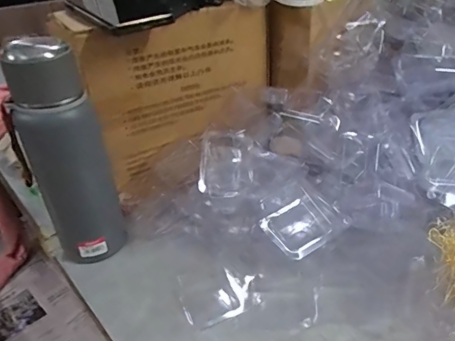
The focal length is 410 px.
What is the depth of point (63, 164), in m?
0.454
